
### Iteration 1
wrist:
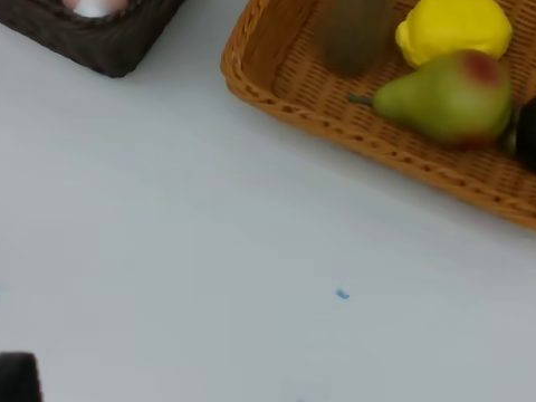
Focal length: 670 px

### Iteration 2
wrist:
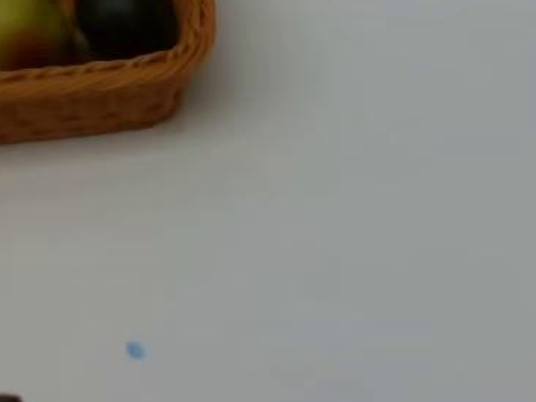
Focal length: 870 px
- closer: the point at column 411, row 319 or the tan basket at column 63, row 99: the point at column 411, row 319
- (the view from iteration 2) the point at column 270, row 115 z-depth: 57.1 centimeters
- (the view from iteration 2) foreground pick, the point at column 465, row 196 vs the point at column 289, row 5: the point at column 465, row 196
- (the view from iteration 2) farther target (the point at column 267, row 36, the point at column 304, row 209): the point at column 267, row 36
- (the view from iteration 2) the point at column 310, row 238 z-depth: 49.6 centimeters
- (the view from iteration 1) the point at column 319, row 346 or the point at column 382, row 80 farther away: the point at column 382, row 80
